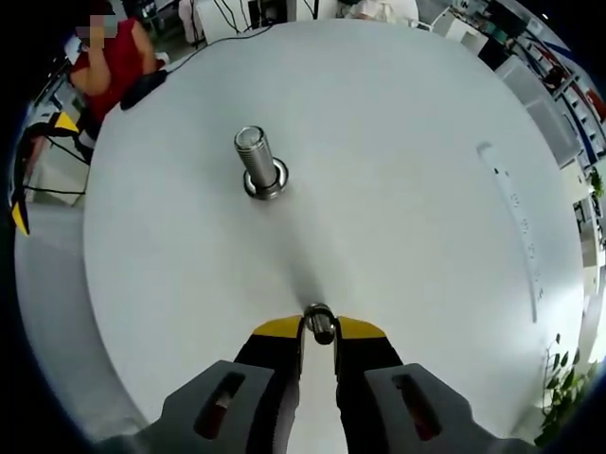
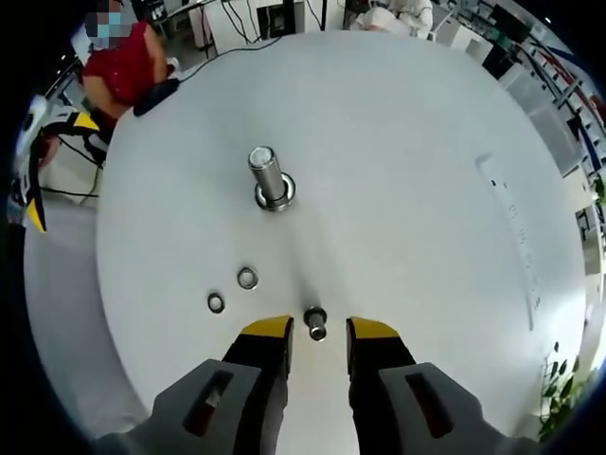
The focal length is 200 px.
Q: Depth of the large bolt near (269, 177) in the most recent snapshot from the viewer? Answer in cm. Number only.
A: 13.4
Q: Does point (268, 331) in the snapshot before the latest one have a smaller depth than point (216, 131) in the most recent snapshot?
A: Yep.
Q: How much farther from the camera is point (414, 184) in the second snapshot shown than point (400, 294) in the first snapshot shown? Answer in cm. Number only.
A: 4.2
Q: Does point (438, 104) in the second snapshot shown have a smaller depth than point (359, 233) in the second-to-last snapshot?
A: Nope.
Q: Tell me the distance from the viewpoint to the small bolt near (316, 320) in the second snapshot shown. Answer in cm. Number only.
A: 14.6
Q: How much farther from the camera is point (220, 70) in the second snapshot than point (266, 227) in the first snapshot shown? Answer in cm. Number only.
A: 9.6
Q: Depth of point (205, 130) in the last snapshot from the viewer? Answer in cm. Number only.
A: 21.3
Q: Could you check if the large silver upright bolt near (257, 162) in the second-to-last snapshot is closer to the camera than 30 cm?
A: Yep.
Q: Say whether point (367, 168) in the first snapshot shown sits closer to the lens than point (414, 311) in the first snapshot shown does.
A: Nope.
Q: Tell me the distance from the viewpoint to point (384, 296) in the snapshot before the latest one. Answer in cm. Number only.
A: 14.9
